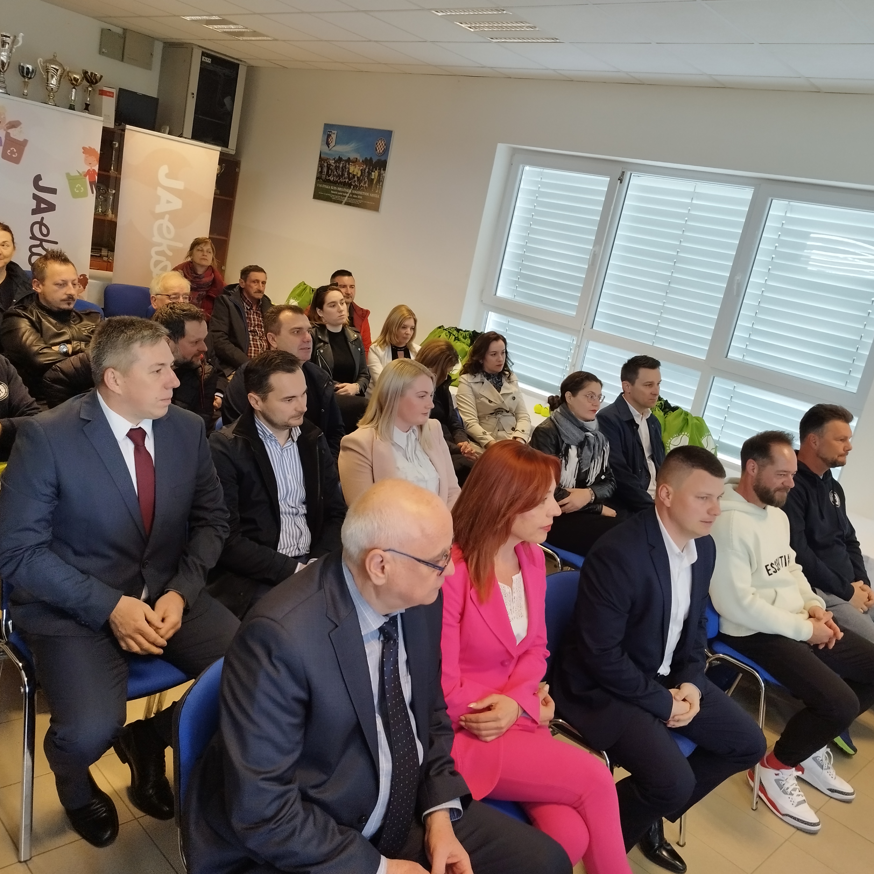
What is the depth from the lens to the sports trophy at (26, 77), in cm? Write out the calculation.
Edges: (25, 62), (25, 98)
Physical size parallel to the image plane ≈ 30.6 cm
Apparent size = 98 - 62 = 36 px
Focal length ≈ 840 px
Distance = focal length × physical size / apparent size = 840 × 30.6 / 36 = 714.0 cm
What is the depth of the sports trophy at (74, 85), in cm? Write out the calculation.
Edges: (72, 70), (74, 110)
Physical size parallel to the image plane ≈ 36.5 cm
Apparent size = √((74 - 72)² + (110 - 70)²) = 40 px
Distance = focal length × physical size / apparent size = 840 × 36.5 / 40 = 766.5 cm
